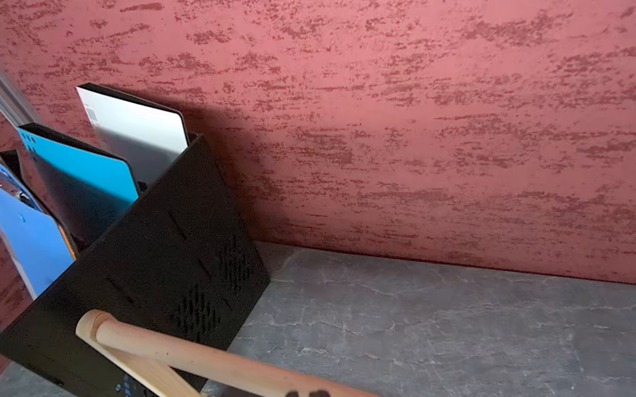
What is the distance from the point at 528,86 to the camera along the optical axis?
34.1 cm

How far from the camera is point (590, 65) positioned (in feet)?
1.04

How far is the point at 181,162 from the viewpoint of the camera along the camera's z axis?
36.2 cm

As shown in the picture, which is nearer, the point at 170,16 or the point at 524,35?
the point at 524,35

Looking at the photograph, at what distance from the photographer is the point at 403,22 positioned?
0.34m

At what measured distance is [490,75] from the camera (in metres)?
0.34

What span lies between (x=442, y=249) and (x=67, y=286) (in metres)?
0.47

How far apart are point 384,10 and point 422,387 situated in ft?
1.29

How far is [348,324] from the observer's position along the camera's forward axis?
1.616ft

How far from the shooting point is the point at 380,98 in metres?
0.39

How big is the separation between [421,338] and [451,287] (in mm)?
87

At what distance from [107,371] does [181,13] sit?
364 millimetres

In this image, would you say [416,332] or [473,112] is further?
[416,332]

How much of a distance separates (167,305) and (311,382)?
0.24m

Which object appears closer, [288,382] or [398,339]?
[288,382]

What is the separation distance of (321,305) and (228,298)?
13.9 cm

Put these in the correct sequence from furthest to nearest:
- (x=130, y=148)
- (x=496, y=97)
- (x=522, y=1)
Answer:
(x=130, y=148) > (x=496, y=97) > (x=522, y=1)

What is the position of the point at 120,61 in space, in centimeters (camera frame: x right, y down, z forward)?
(-27.1, -17.3, 47.2)

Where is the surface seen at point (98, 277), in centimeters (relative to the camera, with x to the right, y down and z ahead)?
(-19.6, 6.6, 29.8)

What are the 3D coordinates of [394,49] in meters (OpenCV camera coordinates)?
(0.075, -0.137, 0.353)

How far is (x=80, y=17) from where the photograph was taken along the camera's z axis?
442 mm

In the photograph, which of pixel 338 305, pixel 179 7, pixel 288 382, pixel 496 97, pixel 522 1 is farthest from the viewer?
pixel 338 305

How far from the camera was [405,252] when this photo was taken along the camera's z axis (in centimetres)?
56.0
